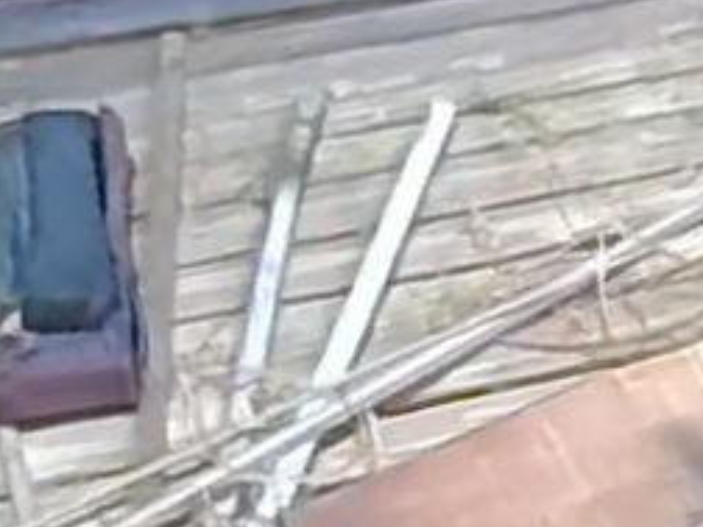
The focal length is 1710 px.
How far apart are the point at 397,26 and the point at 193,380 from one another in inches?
6.50

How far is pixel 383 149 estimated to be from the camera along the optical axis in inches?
23.91

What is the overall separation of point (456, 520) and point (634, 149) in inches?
6.93

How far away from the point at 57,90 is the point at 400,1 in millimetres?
132

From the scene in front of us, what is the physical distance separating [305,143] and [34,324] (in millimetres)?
128

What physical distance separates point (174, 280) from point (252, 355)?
1.56 inches

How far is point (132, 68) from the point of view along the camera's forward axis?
2.047 feet

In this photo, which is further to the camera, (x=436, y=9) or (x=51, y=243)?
(x=436, y=9)

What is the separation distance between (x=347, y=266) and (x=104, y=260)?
0.272 feet

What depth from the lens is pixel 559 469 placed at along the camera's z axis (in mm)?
518

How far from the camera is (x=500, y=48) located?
2.115 feet

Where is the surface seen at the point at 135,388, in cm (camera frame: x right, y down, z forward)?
(-6.7, 3.9, 54.6)

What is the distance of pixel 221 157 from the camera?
609 mm

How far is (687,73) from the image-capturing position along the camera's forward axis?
64.1 centimetres

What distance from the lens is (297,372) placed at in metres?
0.557

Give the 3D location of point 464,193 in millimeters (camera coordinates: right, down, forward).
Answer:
(40, -25, 602)

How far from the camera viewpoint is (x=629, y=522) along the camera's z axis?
50.7 centimetres

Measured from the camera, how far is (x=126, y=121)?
2.018ft

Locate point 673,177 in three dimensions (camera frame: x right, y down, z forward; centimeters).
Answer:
(11.7, -3.1, 61.1)
